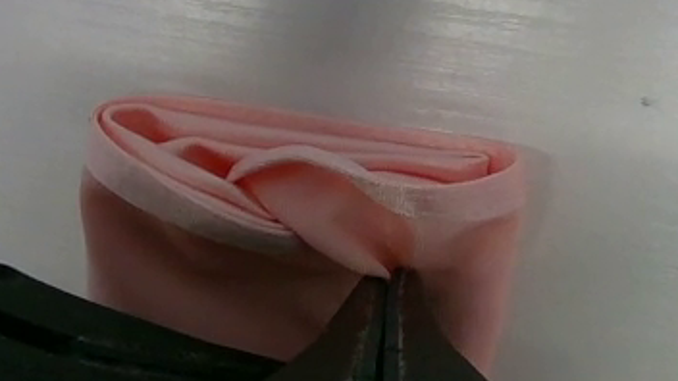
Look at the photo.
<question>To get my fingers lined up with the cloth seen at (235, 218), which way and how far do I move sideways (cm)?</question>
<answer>left: 3.0</answer>
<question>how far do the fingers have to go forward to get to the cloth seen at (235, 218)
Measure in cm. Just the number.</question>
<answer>1.1</answer>
